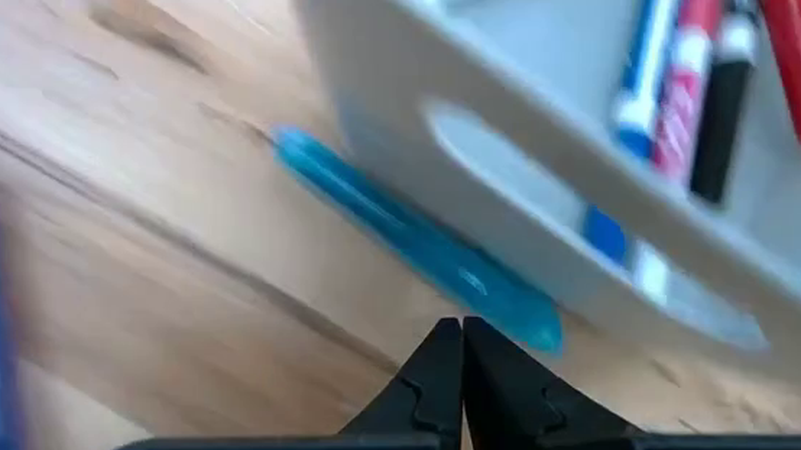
If the aim is to nudge the blue dry-erase marker @ x=480, y=284 so it ends up nearer the red marker @ x=793, y=18, should the gripper contact the blue dry-erase marker @ x=480, y=284 on its left or right side from the camera's perspective?
Answer: left
Camera's view: is rightward or leftward the way to push the blue dry-erase marker @ x=480, y=284 so it ends up touching the red marker @ x=793, y=18?
Answer: rightward
To drag a selection box from the center of the blue dry-erase marker @ x=480, y=284 to the center of the red marker @ x=793, y=18 in top-origin pixel coordinates, would the y displacement be negative or positive?
Answer: negative
